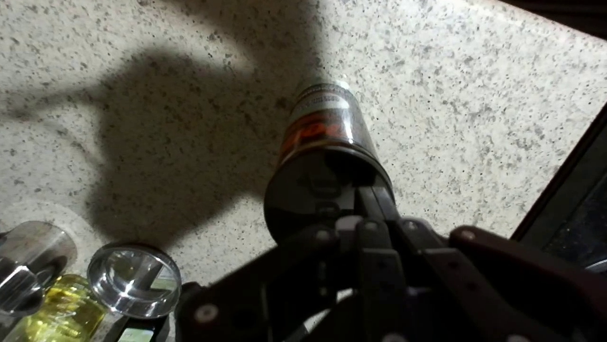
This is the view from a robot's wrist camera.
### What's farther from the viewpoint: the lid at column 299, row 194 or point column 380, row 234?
The lid at column 299, row 194.

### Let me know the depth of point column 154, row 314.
0.507 meters.

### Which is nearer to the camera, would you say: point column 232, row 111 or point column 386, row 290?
Point column 386, row 290.

